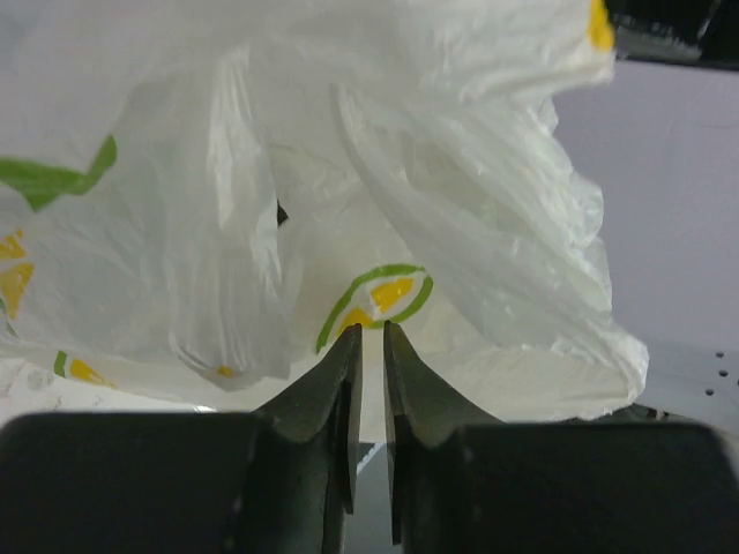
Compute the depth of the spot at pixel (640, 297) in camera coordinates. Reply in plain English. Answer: About 719 mm.
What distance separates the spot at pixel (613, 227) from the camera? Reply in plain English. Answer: It's about 688 mm away.
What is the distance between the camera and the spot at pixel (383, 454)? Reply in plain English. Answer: It's about 555 mm away.
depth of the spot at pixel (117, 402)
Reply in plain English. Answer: I'd estimate 297 mm.
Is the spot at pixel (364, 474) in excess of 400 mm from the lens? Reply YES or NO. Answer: YES
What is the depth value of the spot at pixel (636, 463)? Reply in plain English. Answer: Estimated at 32 mm.
